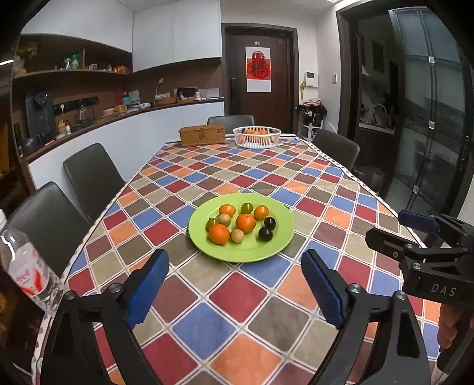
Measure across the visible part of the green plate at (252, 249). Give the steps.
Actual size ≈ 21.0 cm
Edge pixels: (188, 227), (294, 227)
Size in pixels = 294 − 188 = 106 px
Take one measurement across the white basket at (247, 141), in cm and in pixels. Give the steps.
Actual size ≈ 22.6 cm
Edge pixels: (234, 137), (279, 137)
Size in pixels = 279 − 234 = 45 px
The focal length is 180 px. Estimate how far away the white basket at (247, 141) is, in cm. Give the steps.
Depth = focal length × actual size ÷ size in pixels = 180 × 22.6 ÷ 45 = 90.4 cm
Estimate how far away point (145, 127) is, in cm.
167.6
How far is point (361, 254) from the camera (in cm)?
29.0
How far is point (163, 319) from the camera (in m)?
0.208
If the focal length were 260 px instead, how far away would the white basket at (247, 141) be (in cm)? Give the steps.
Depth = focal length × actual size ÷ size in pixels = 260 × 22.6 ÷ 45 = 130.6 cm
